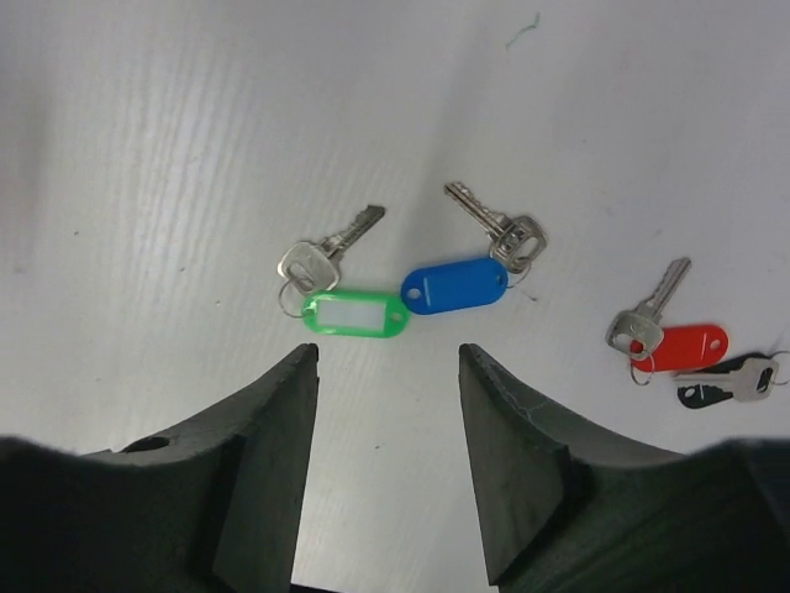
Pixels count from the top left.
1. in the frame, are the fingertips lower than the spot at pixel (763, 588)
no
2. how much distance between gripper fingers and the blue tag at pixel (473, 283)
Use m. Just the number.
0.078
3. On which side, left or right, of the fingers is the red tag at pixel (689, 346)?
right
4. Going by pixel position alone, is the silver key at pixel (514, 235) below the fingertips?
no
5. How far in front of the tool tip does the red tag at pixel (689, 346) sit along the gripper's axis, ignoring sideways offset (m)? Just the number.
0.047
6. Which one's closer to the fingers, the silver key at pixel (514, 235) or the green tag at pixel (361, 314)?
green tag
